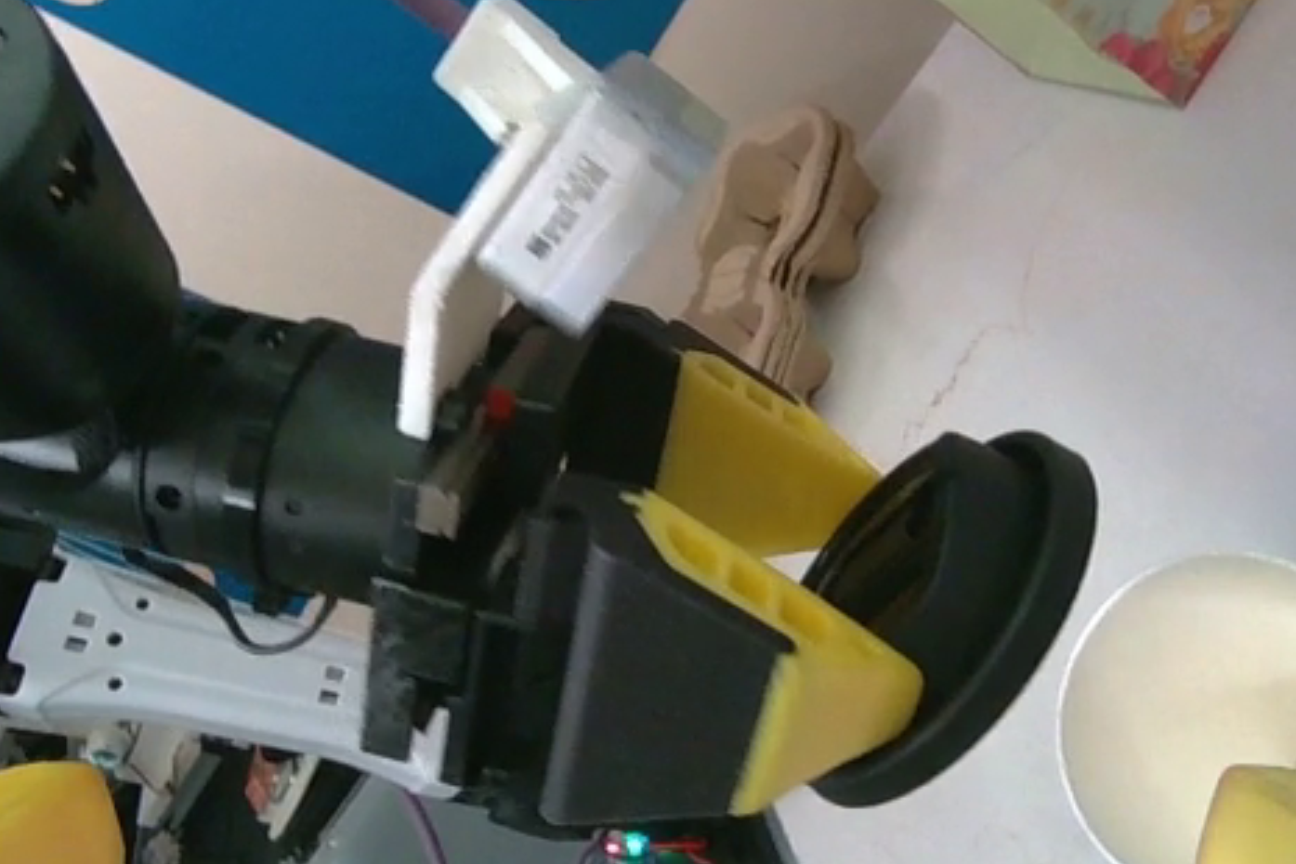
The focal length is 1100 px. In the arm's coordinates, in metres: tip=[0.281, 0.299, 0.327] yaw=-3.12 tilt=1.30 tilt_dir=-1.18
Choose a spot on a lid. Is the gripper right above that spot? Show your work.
Lid: pixel (988, 600)
Spot straight below the gripper: right of the picture
Error right in the picture ~ -0.030 m
Error up in the picture ~ 0.067 m
Picture right, in the arm's axes = (cos(yaw), sin(yaw)) = (cos(-3.12), sin(-3.12)) = (-1.000, -0.022)
Picture up, in the arm's axes = (-sin(yaw), cos(yaw)) = (0.022, -1.000)
Move = error right * picture right + error up * picture up = -0.030 * (-1.000, -0.022) + 0.067 * (0.022, -1.000) = (0.031, -0.066) m
Target = tip + move = (0.281, 0.299) + (0.031, -0.066) = (0.312, 0.233) m
Length of the move = sqrt(0.031**2 + (-0.066)**2) = 0.073 m
Lined up (within 0.02 m)? 0.073 >= 0.02, so no
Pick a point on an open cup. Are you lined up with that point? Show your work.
Open cup: pixel (1227, 723)
Spot straight below the gripper: right of the picture
Error right in the picture ~ -0.067 m
Error up in the picture ~ 0.097 m
Picture right, in the arm's axes = (cos(yaw), sin(yaw)) = (cos(-3.12), sin(-3.12)) = (-1.000, -0.022)
Picture up, in the arm's axes = (-sin(yaw), cos(yaw)) = (0.022, -1.000)
Move = error right * picture right + error up * picture up = -0.067 * (-1.000, -0.022) + 0.097 * (0.022, -1.000) = (0.069, -0.096) m
Target = tip + move = (0.281, 0.299) + (0.069, -0.096) = (0.350, 0.203) m
Length of the move = sqrt(0.069**2 + (-0.096)**2) = 0.118 m
Lined up (within 0.02 m)? 0.118 >= 0.02, so no
